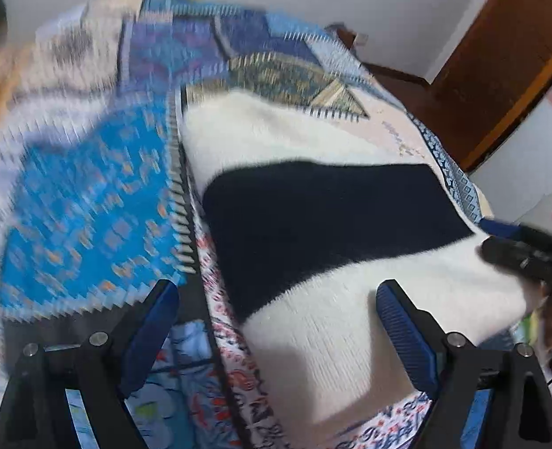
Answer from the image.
Q1. Depth estimate for the point at <364, 203>, please.
1: 66.9 cm
2: 17.3 cm
3: 8.8 cm
4: 34.0 cm
A1. 2

Q2. What's the camera-distance offset of the point at <330, 82> beyond the point at <234, 381>?
1: 21.5 cm
2: 44.9 cm
3: 94.0 cm
4: 196.5 cm
A2. 1

Q3. Report the depth value at the point at <465, 152>.
1: 223.1 cm
2: 155.4 cm
A3. 2

Q4. Determine whether the point at <96, 371> is positioned at a distance of less than 3.6 cm from the camera.
1: Yes
2: No
A4. 2

